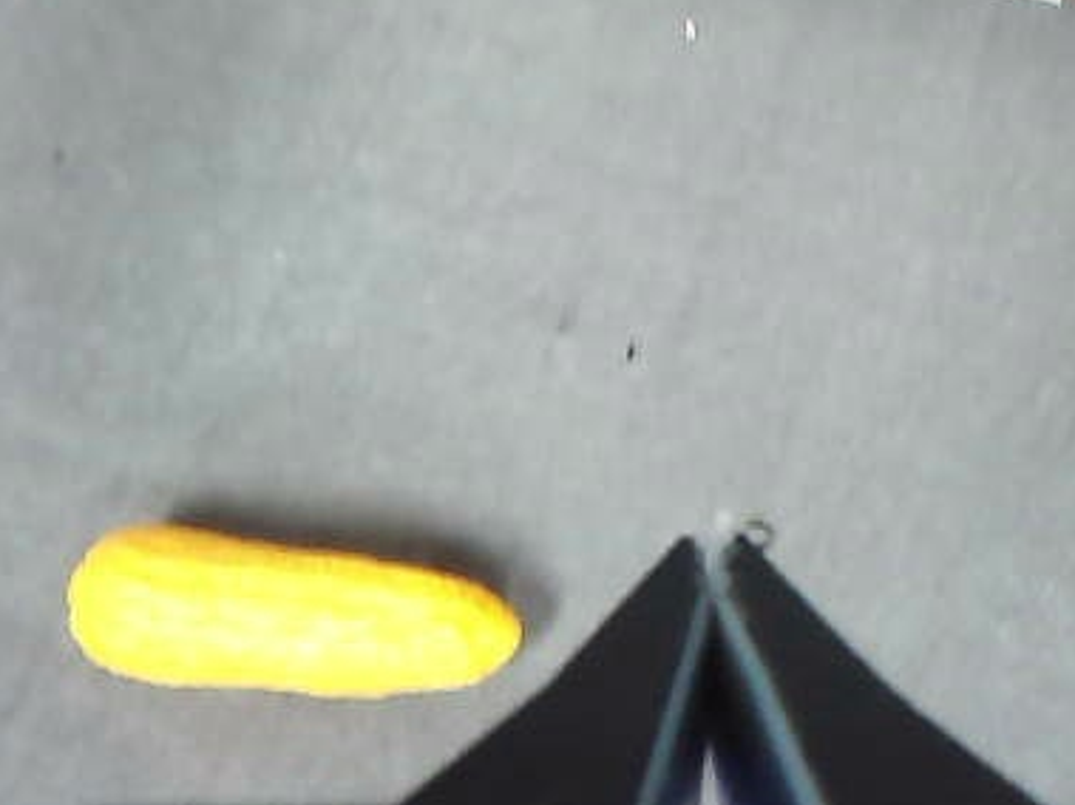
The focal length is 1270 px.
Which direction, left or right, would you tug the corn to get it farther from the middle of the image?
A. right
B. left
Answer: B
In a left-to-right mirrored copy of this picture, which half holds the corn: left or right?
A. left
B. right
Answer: B
